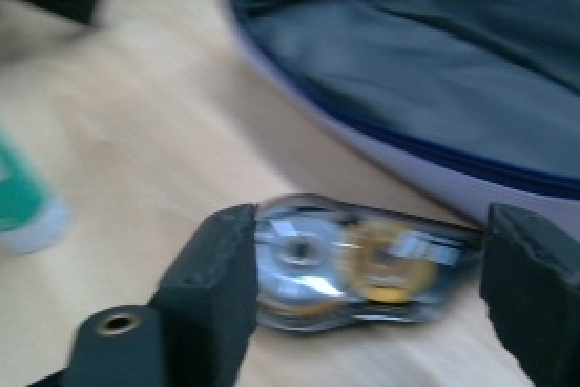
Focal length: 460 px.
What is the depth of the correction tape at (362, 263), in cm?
16.3
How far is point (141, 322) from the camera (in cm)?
6.5
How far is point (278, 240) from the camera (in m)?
0.151
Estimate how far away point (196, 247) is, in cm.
8.1
